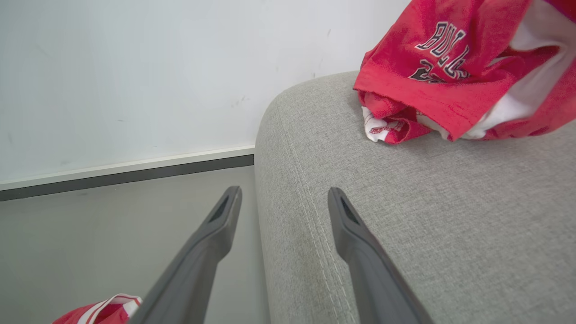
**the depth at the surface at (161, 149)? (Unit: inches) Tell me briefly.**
From where the picture was taken, the surface at (161, 149) is about 23.0 in away.

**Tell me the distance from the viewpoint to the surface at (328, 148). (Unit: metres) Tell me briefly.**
The camera is separated from the surface at (328, 148) by 0.190 m.

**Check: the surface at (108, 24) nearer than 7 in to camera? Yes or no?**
No.

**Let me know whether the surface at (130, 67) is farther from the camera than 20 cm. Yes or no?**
Yes.

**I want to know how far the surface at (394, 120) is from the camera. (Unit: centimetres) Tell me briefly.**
The surface at (394, 120) has a depth from the camera of 17.5 cm.

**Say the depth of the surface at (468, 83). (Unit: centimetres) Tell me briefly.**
The surface at (468, 83) sits 14.2 cm from the camera.

